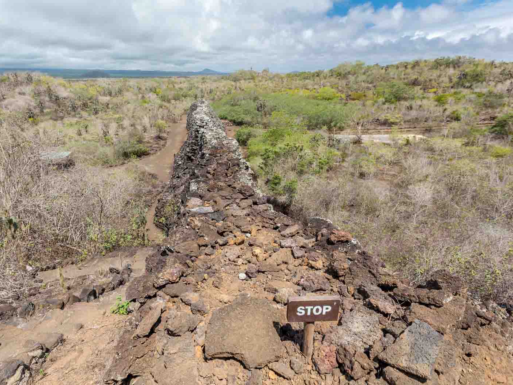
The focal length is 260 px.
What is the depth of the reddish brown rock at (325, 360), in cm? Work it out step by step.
Edges: (324, 343), (324, 374)
Actual size ≈ 33.9 cm
Size in the image = 374 - 343 = 31 px
Depth = focal length * actual size / size in the image = 260 * 33.9 / 31 = 284.3 cm
